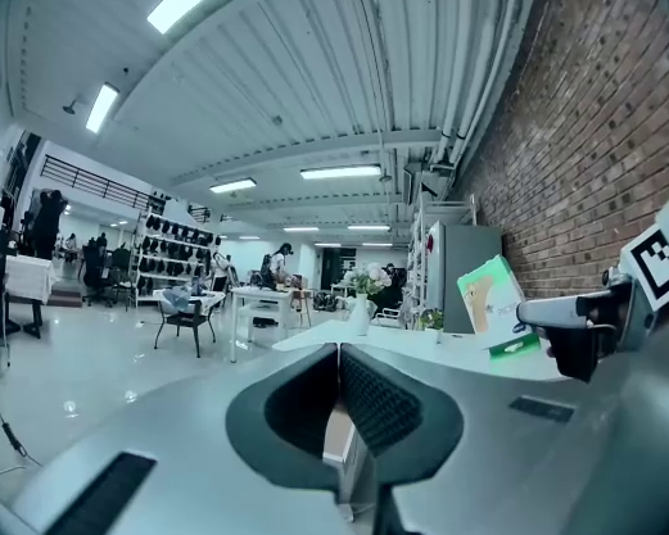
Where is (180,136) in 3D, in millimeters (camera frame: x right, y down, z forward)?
(-2477, -2015, 2185)

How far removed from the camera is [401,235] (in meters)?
4.629

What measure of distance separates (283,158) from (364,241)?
2.914 m

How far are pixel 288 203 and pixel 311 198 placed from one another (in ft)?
2.009

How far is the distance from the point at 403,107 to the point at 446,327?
7.527 feet

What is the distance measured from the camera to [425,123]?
186.0 cm

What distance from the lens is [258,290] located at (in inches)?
85.26

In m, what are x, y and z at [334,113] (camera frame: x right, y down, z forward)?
(-0.004, -1.822, 1.883)

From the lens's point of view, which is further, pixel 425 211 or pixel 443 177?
pixel 443 177

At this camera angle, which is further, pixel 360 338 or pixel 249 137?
pixel 249 137

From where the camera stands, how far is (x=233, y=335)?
1.871m

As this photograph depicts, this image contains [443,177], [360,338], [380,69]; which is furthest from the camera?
[443,177]

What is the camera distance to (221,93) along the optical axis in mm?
1507

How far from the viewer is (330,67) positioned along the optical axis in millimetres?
1262

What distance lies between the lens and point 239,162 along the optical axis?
2.867 metres

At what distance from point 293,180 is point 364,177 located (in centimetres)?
142.4

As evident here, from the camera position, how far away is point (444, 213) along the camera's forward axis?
2.069m

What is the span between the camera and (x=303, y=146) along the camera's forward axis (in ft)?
8.099

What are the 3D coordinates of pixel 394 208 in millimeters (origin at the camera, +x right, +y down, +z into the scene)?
(1430, -1381, 4310)

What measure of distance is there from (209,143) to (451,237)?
11.763 ft

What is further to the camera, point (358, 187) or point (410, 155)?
point (358, 187)

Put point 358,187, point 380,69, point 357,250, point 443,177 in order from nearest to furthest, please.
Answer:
point 380,69 < point 443,177 < point 358,187 < point 357,250

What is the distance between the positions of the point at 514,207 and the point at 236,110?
3.154 m
